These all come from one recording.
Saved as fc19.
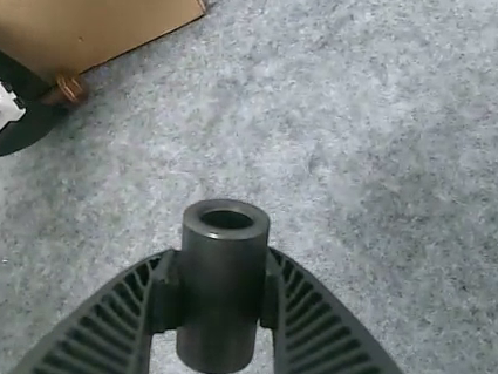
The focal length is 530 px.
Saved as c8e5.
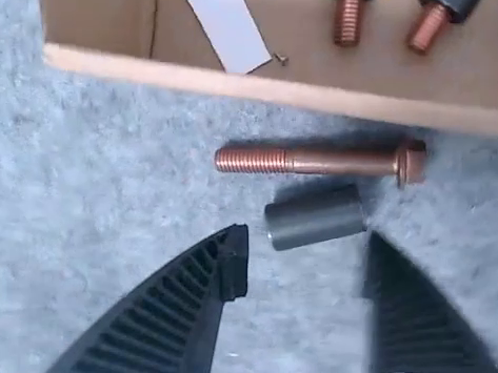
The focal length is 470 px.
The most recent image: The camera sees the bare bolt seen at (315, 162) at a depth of 0.166m.
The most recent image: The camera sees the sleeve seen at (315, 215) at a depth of 0.164m.
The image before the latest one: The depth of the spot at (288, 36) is 0.278m.
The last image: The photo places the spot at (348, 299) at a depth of 0.182m.
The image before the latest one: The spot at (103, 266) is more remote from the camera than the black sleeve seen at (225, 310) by 0.137m.
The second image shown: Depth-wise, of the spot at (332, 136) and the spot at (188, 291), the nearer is the spot at (188, 291).
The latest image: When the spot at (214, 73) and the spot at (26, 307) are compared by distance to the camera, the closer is the spot at (214, 73).
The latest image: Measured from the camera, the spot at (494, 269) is 0.170m away.
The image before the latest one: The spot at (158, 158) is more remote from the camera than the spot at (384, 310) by 0.061m.
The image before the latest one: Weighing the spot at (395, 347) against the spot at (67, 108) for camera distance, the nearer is the spot at (395, 347).
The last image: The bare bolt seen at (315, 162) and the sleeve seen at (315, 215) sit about 0.019m from each other.
